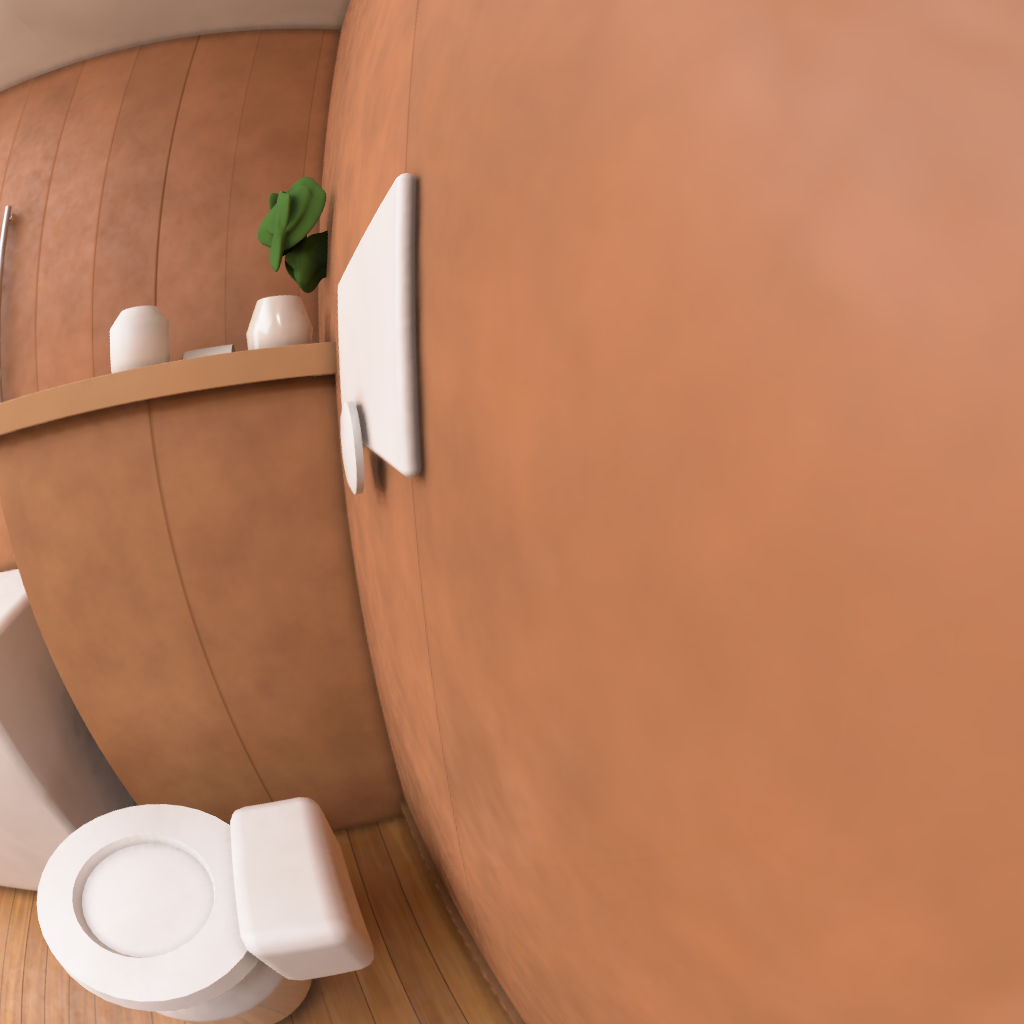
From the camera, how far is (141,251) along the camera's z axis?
0.830 meters

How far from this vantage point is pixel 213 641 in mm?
803

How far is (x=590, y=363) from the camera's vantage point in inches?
5.15

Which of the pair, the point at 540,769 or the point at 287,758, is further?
the point at 287,758

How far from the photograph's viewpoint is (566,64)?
10.2 centimetres

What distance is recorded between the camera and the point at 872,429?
61 mm

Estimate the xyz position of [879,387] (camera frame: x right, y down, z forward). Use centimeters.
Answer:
(6.3, -2.1, 5.8)

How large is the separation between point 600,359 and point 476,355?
0.093 m

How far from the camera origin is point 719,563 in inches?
3.89

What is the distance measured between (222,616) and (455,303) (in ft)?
2.915

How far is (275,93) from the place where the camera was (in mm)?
835

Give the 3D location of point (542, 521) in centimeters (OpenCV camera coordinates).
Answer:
(1.2, 0.4, 17.2)

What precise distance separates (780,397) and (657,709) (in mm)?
96

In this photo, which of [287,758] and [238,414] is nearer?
[238,414]

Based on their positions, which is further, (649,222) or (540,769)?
(540,769)

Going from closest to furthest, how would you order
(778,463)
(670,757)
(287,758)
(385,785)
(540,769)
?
1. (778,463)
2. (670,757)
3. (540,769)
4. (287,758)
5. (385,785)

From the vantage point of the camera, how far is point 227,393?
711mm

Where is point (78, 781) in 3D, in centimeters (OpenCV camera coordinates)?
(-117.1, 72.8, 65.2)

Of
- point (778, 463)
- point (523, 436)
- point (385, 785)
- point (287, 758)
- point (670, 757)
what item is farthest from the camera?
point (385, 785)

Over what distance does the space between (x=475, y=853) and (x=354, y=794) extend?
0.878 meters

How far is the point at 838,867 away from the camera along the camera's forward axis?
0.209 feet

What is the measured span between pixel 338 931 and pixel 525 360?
0.802 metres
